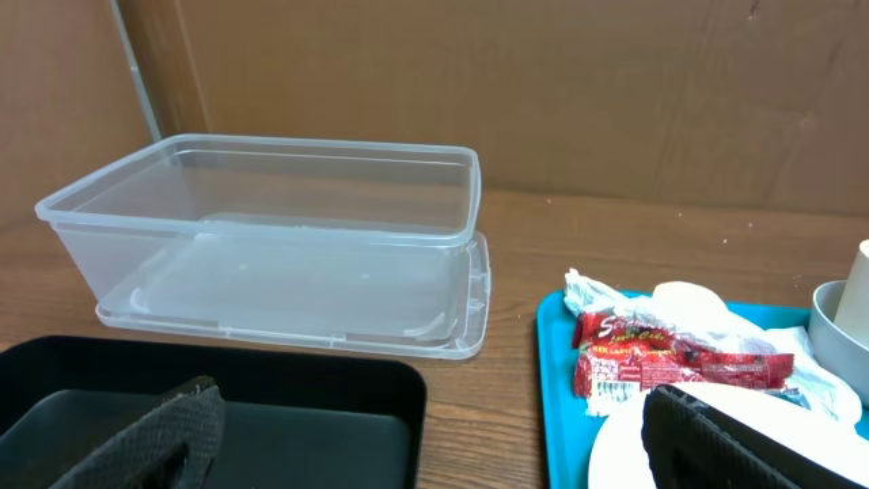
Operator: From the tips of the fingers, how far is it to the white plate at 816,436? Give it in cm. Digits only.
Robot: 28.7
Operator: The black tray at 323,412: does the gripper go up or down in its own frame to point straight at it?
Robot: down
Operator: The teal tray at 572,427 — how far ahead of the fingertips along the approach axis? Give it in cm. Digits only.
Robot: 13.0
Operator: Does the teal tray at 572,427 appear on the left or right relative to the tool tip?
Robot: right
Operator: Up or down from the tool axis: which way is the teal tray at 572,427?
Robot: down
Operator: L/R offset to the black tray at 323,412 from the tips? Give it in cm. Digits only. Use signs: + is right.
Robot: -7.2
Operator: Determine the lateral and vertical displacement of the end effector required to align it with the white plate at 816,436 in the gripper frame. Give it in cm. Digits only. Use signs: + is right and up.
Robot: [22.4, -14.1]
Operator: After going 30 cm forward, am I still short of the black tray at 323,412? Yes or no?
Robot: No.
